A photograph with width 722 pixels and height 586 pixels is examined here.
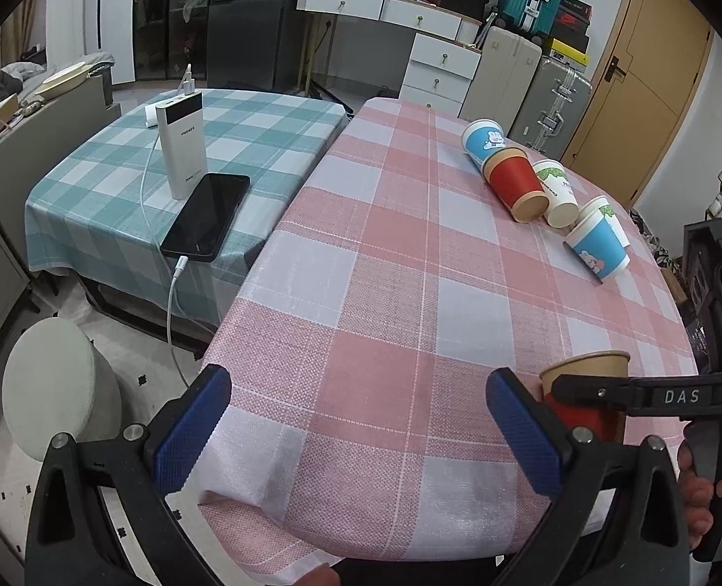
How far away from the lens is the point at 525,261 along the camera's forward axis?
30.5 centimetres

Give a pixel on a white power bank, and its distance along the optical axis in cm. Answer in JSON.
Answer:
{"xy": [182, 144], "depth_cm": 32.5}

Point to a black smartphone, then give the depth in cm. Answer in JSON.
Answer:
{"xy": [208, 216], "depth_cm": 35.6}

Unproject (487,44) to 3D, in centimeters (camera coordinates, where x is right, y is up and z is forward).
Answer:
(64.6, 124.4, 106.5)

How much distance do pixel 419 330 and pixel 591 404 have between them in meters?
0.137

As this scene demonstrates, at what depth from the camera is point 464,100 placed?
1358 millimetres

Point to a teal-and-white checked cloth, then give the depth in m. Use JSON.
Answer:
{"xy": [265, 131], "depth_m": 0.538}

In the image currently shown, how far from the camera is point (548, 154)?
1401 mm

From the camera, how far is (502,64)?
1.125 meters

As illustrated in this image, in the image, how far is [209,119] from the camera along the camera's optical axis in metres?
0.549

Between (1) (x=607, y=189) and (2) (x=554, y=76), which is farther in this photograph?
(1) (x=607, y=189)

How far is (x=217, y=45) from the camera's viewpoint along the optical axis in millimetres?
1232

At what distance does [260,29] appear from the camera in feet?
3.821

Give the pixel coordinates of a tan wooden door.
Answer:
[650,73]

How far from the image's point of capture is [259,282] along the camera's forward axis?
0.729 feet

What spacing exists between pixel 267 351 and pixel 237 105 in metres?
0.702

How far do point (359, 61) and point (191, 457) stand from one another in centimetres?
225.5

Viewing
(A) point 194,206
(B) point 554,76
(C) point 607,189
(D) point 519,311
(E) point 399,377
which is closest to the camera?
(E) point 399,377

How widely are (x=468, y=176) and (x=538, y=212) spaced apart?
0.115 meters

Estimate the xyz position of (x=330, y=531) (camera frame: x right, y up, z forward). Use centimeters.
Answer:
(-1.6, -13.5, 13.3)

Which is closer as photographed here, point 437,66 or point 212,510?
point 212,510
